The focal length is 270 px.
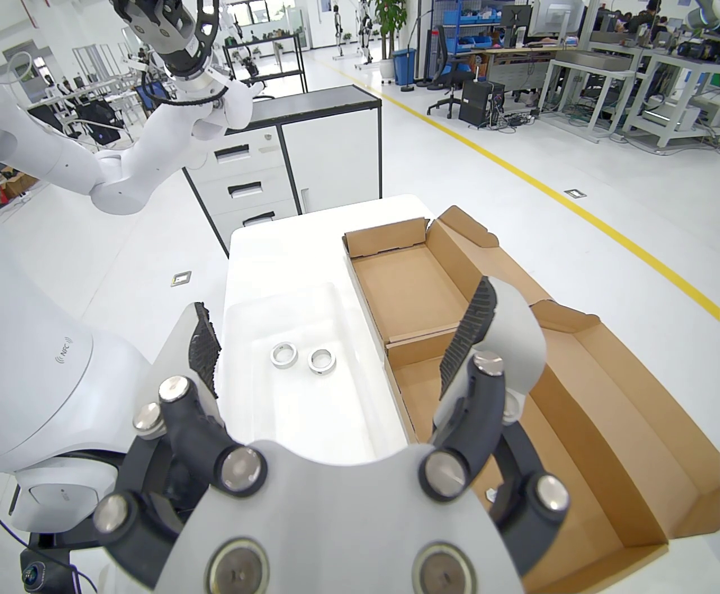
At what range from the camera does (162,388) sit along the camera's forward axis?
0.077 metres

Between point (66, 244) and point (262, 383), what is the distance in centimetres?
302.4

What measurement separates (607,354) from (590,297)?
116.2 cm

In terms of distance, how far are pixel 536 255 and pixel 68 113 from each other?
614.7cm

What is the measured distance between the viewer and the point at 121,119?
12.730 feet

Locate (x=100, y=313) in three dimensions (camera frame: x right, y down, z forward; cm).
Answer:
(-151.5, 18.1, 163.0)

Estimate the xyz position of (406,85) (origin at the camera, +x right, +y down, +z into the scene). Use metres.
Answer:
(1.009, -3.396, 4.522)

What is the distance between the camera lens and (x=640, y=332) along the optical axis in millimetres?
1163

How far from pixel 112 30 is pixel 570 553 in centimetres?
752.8

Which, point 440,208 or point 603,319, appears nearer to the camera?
point 603,319

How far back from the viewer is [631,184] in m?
2.004

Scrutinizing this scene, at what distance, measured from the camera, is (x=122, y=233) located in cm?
229.2

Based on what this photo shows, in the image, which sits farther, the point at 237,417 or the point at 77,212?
the point at 77,212

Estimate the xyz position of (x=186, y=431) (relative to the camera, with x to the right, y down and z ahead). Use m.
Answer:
(-0.040, 0.037, 0.067)

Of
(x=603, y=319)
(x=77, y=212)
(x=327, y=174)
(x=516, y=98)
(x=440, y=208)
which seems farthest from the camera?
(x=516, y=98)

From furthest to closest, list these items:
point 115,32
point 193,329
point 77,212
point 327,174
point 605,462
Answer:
point 115,32 > point 77,212 > point 327,174 > point 605,462 > point 193,329

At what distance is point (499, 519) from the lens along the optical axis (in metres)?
0.062

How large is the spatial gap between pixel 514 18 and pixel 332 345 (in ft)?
13.994

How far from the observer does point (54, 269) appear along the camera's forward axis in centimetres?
205.7

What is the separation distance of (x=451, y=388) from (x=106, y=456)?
56.3 centimetres

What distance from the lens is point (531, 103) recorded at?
338.0 cm

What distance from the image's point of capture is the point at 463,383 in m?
0.077

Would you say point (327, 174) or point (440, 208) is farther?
point (440, 208)
